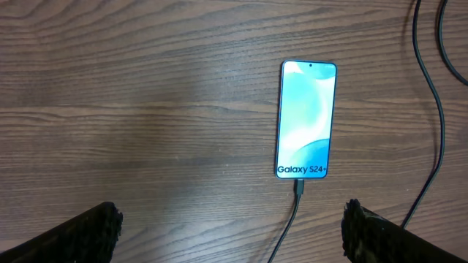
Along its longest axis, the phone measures 15.7 cm.
